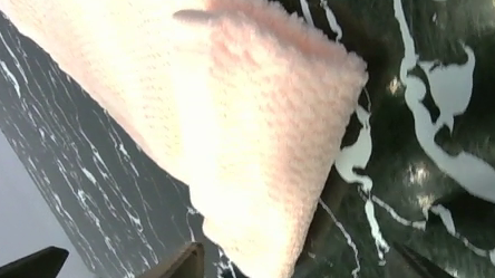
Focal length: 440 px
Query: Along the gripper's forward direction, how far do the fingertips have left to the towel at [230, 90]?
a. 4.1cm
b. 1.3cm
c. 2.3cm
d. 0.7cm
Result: a.
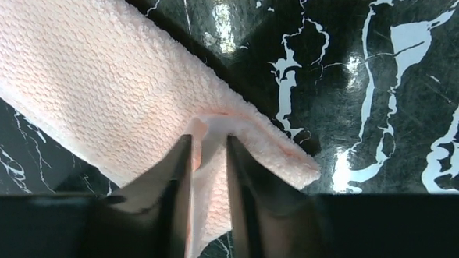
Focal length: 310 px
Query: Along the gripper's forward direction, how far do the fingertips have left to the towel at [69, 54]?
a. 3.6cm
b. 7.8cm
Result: a.
